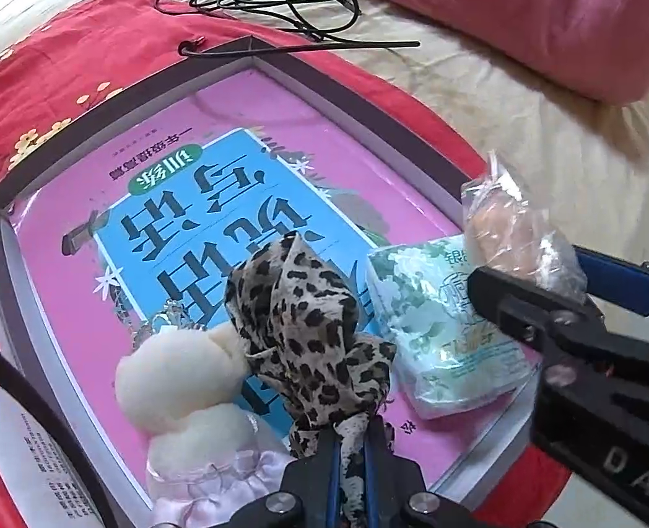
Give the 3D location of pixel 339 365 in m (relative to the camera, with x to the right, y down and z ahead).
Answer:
(0.004, 0.028, 0.102)

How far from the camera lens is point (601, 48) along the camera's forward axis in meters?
0.245

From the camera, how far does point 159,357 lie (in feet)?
0.399

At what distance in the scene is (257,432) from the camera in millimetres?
124

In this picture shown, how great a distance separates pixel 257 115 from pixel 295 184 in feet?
0.233

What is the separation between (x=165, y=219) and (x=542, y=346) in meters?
0.190

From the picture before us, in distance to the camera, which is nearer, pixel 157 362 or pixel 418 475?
pixel 418 475

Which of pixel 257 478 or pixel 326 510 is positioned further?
pixel 257 478

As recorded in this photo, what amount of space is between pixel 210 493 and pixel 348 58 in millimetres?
332

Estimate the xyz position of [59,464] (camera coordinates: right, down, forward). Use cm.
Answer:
(-10.2, 6.8, 10.3)

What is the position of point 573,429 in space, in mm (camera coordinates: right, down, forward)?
(49, 31, 58)

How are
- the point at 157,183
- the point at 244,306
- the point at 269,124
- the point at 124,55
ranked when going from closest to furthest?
the point at 244,306
the point at 157,183
the point at 269,124
the point at 124,55

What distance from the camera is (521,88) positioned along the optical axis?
314 millimetres

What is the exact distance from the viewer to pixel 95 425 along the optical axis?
0.470ft

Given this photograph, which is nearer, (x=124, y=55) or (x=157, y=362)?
(x=157, y=362)

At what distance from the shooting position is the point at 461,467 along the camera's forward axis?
13.9cm

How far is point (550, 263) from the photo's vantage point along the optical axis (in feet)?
0.400

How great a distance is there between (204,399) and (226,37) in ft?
1.094

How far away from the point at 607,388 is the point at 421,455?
0.107m

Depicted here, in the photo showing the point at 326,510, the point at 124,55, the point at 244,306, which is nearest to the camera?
the point at 326,510

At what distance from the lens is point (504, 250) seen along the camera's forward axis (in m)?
0.129

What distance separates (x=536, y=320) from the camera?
0.097 m

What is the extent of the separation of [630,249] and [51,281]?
0.399 meters
